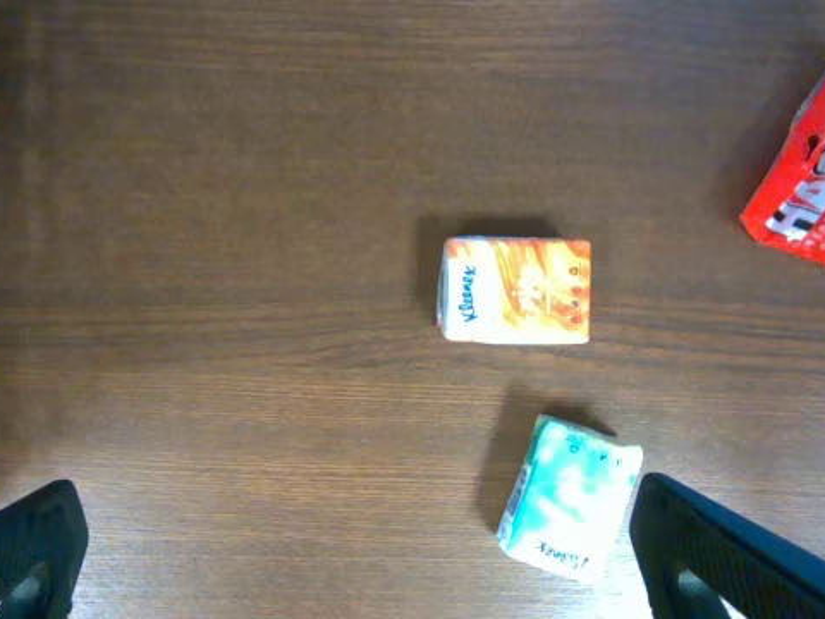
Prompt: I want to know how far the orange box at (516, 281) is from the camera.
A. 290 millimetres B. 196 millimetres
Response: A

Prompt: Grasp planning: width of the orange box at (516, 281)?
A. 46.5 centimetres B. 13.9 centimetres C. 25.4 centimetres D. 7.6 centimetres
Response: D

